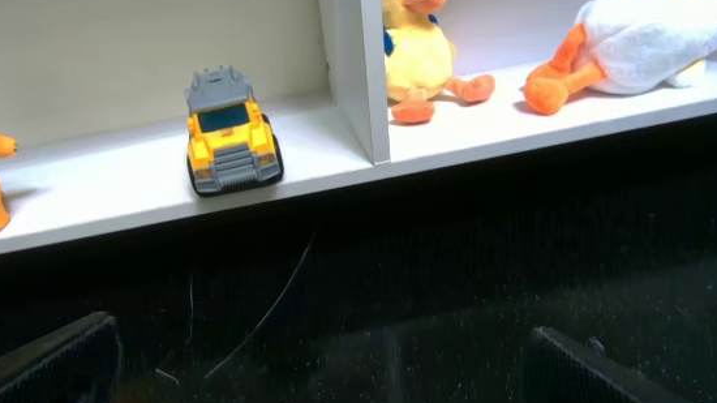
Distance of the yellow plush duck at <419, 47> relative to the yellow toy truck at <234, 162>? Use a full sentence. Answer: Between the yellow toy truck at <234, 162> and the yellow plush duck at <419, 47>, the distance is 188 millimetres.
Would you say the yellow toy truck at <234, 162> is wider than 110 millimetres? (Y/N) Answer: N
Need depth of the yellow plush duck at <419, 47> from the camera. Use a full sentence. Answer: In camera coordinates, the yellow plush duck at <419, 47> has a depth of 341 millimetres.
